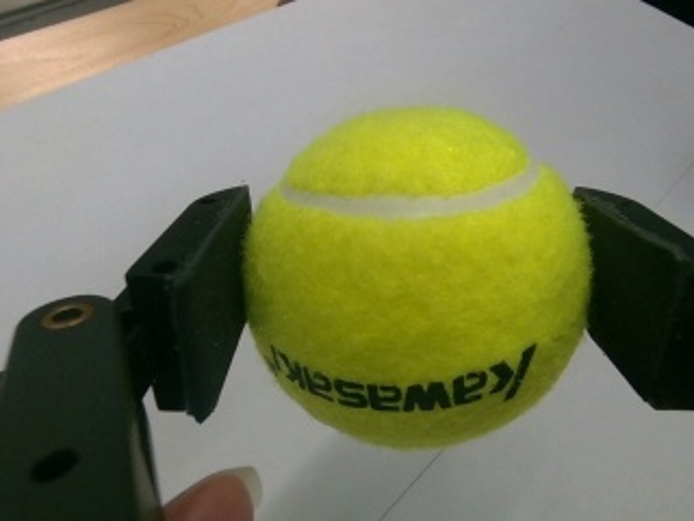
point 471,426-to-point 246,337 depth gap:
123 mm
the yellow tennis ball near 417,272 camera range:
77 mm
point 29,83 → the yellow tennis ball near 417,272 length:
356 mm
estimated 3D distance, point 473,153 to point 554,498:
163 mm
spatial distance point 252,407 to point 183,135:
166 mm
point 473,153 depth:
85 mm
